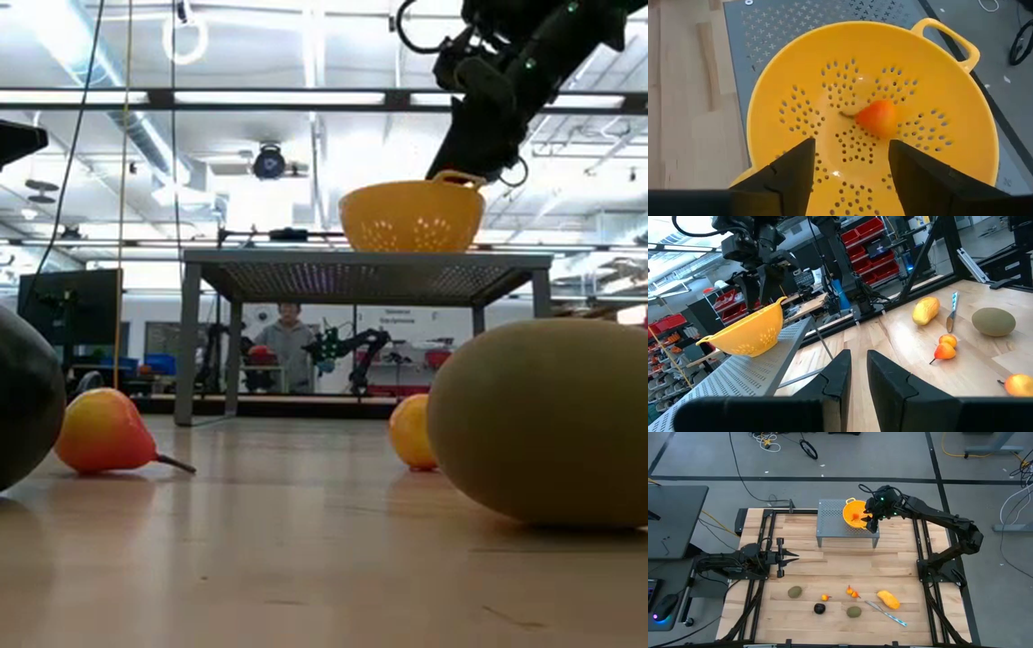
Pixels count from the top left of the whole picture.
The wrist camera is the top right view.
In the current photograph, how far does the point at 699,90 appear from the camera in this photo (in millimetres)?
370

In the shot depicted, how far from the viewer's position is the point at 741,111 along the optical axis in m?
0.202

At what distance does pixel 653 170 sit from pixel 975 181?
15.88 inches

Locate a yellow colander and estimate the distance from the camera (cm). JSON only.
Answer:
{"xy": [798, 102], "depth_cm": 17.1}

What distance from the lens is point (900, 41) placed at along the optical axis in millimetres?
172

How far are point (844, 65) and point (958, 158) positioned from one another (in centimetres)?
11.3

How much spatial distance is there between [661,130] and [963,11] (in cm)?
218.1

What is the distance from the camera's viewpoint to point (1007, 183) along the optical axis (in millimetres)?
196

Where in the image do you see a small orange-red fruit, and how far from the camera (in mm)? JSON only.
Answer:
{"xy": [876, 118], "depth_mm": 189}

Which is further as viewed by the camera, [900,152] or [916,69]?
[916,69]

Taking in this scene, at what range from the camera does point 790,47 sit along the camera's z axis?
0.148 m

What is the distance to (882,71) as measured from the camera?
0.192 m

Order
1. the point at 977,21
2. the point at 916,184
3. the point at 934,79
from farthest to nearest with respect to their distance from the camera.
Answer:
the point at 977,21, the point at 934,79, the point at 916,184

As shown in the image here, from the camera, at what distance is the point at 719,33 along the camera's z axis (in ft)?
1.398

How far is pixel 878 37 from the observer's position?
0.571ft

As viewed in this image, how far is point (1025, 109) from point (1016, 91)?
135mm

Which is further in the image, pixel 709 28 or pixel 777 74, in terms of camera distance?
pixel 709 28

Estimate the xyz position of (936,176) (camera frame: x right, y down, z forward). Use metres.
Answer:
(0.031, 0.022, 0.071)

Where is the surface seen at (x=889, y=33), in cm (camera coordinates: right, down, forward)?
(3.8, -5.8, 17.1)
